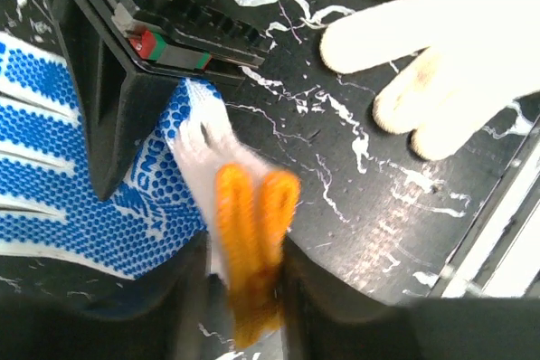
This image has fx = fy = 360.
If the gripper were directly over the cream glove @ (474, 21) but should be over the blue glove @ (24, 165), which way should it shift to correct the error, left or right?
left
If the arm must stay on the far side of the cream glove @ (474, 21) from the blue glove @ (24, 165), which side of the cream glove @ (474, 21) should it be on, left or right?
right
